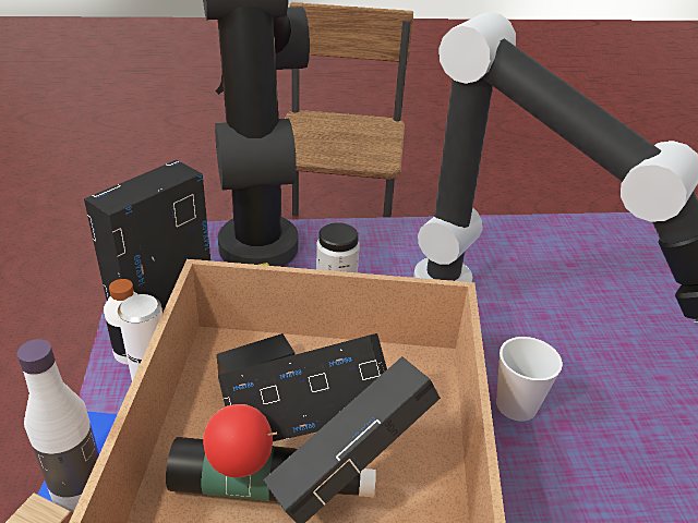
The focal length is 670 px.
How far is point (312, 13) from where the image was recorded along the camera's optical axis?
2271mm

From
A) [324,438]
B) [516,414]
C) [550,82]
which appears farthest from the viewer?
[516,414]

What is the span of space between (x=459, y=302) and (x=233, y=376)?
13.46 inches

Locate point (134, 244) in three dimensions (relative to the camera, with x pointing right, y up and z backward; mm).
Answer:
(-291, 23, -900)

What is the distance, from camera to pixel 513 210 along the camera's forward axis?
287.1 cm

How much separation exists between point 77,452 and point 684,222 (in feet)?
2.350

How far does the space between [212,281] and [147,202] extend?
141 mm

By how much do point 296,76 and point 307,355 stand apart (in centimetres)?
184.5

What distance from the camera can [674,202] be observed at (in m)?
0.760

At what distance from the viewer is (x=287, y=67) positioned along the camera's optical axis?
1.174m

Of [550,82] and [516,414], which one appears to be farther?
[516,414]

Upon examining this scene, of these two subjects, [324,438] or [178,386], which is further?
[178,386]

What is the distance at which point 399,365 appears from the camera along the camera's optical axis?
2.275ft

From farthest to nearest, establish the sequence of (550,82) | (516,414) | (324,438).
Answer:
(516,414)
(550,82)
(324,438)

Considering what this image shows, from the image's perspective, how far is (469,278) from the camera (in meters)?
1.064

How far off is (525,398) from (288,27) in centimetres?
69.6

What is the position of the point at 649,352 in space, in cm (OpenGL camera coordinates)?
(44.4, -13.5, -99.9)

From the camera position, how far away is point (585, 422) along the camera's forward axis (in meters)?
0.885

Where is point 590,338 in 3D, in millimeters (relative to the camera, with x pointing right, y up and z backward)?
(364, -116, -1017)

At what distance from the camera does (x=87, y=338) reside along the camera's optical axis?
212.8 centimetres

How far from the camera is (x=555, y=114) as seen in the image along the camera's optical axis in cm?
80.9

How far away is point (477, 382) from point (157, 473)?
391 millimetres
